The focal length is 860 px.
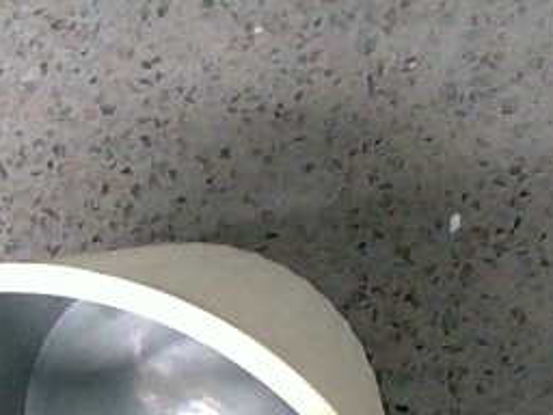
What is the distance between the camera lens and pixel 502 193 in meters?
0.17

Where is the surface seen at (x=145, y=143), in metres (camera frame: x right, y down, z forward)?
(-0.026, -0.012, 0.178)

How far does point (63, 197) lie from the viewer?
0.589 ft

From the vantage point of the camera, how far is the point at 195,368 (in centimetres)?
16.8

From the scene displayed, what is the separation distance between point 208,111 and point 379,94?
34 mm

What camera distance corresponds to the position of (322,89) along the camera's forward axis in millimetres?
175

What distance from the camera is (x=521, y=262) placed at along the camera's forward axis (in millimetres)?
169

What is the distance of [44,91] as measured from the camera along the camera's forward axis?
18.1 centimetres

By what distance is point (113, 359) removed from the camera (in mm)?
169

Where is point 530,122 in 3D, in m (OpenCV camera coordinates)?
(0.050, -0.016, 0.170)

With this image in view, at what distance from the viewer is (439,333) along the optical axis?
0.17 m

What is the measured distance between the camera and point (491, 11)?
17.2 centimetres

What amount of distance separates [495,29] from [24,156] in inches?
3.85

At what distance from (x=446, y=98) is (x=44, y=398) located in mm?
98

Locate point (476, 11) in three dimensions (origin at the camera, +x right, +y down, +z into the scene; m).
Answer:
(0.039, -0.038, 0.172)

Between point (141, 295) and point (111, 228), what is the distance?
105 millimetres

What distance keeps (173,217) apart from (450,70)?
62 millimetres

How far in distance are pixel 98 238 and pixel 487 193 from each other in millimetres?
79
